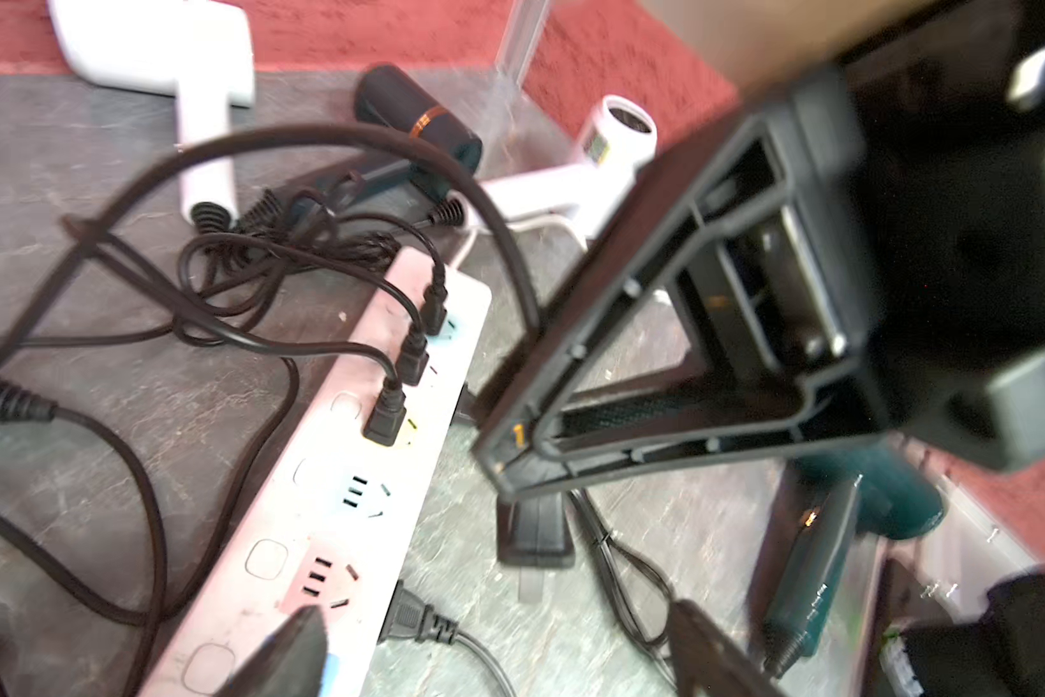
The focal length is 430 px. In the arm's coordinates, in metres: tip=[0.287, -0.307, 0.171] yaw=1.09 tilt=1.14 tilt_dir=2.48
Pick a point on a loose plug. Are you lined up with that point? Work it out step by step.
Loose plug: at (411, 620)
Spot straight below the gripper: (378, 678)
Offset right in the image ~ 0.010 m
Offset up in the image ~ 0.022 m
Image right, in the arm's axes = (cos(yaw), sin(yaw)) = (cos(1.09), sin(1.09)) = (0.462, 0.887)
Image up, in the arm's axes = (-sin(yaw), cos(yaw)) = (-0.887, 0.462)
Move = offset right * image right + offset up * image up = 0.010 * (0.462, 0.887) + 0.022 * (-0.887, 0.462) = (-0.015, 0.019) m
Goal = tip + move = (0.287, -0.307) + (-0.015, 0.019) = (0.272, -0.288) m
Length of the move = sqrt((-0.015)**2 + 0.019**2) = 0.024 m
Lined up (within 0.02 m)? 0.024 >= 0.02, so no
